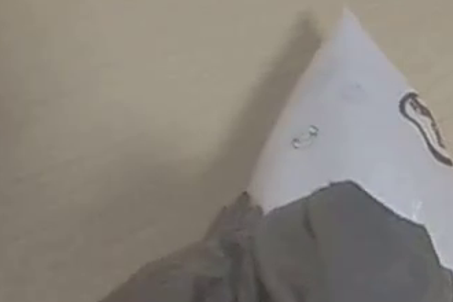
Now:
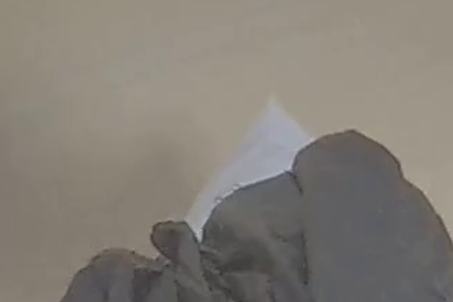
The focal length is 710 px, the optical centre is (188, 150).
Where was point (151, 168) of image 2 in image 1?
out of view
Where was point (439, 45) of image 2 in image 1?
out of view
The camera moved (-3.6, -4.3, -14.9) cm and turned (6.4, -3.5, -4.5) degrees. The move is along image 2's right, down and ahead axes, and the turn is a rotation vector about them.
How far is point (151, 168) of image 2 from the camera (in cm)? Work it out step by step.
In image 1: out of view, so can't triangulate
Estimated depth ≈ 42.4 cm
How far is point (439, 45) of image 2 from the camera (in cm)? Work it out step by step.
In image 1: out of view, so can't triangulate
Estimated depth ≈ 42.9 cm
